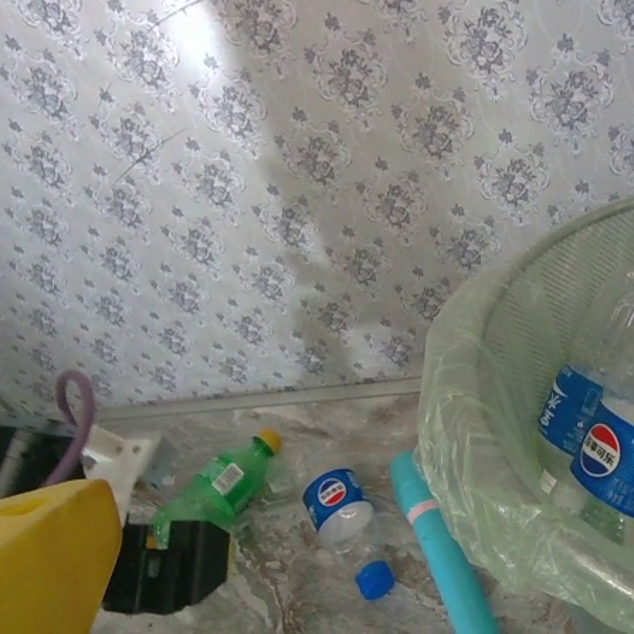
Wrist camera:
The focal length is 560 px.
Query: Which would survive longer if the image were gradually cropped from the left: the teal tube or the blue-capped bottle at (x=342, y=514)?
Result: the teal tube
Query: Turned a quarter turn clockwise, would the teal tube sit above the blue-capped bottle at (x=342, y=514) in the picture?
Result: no
